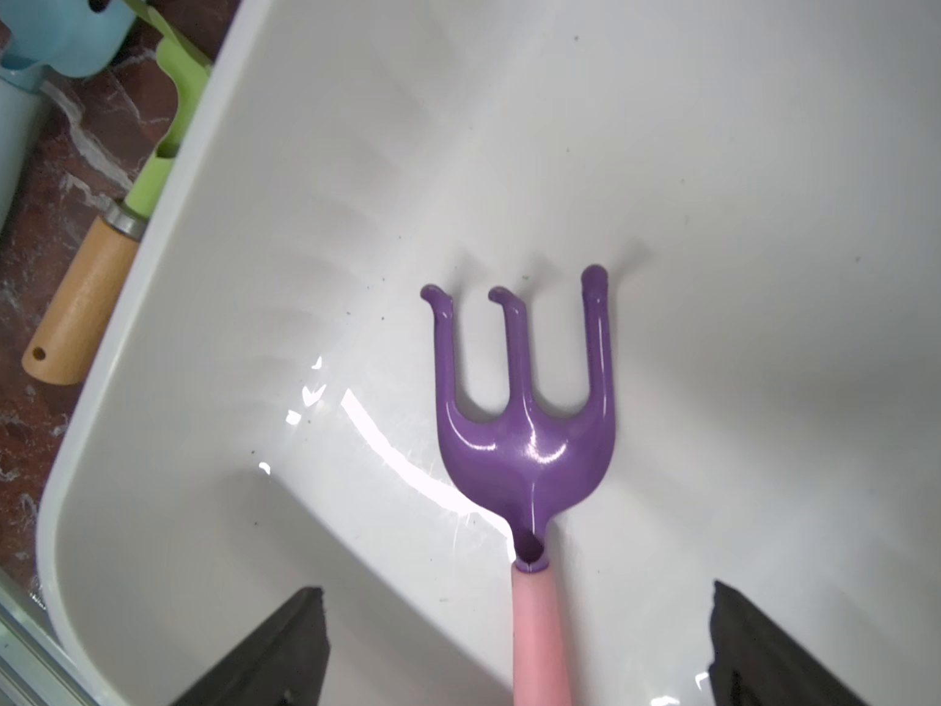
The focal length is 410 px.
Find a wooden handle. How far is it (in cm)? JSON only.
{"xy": [64, 345], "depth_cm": 18.9}
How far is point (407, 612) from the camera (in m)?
0.185
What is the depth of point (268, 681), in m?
0.074
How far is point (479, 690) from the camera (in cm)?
18.3
